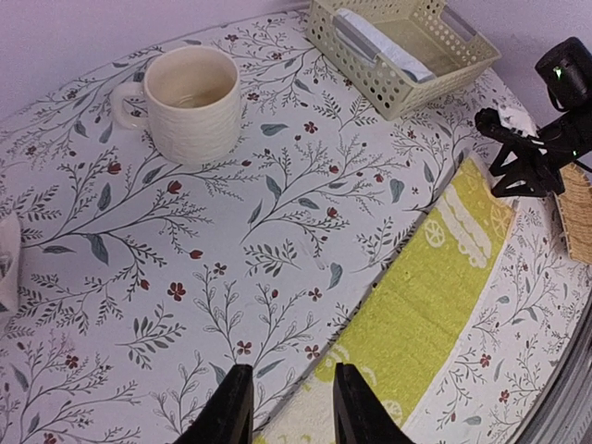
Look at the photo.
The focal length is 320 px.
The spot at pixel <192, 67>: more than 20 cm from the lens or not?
yep

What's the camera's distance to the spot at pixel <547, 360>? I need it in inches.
Its depth is about 12.3 in.

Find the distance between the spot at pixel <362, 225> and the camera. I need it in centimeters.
About 33.1 cm.

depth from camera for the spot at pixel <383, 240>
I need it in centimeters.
I'd say 32.9 cm.

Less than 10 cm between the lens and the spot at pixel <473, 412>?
nope

